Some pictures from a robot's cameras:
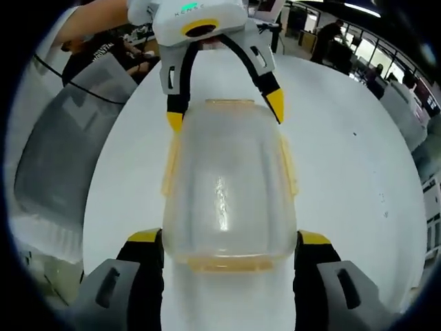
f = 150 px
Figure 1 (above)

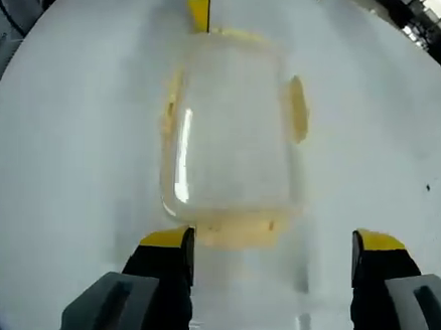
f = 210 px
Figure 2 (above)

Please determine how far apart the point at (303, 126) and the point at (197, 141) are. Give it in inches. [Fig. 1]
Approximately 8.7 inches
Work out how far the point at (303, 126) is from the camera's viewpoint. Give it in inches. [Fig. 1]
Approximately 10.0 inches
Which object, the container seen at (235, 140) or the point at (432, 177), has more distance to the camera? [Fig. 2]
The point at (432, 177)
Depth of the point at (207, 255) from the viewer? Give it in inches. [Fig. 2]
Approximately 5.6 inches
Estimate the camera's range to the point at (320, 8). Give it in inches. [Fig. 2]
Approximately 11.3 inches
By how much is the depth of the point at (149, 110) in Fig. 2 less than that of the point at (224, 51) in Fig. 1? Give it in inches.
11.7 inches
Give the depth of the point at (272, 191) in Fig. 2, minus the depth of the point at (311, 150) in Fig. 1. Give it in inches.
-2.4 inches
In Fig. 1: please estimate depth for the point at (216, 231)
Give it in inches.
Approximately 3.9 inches
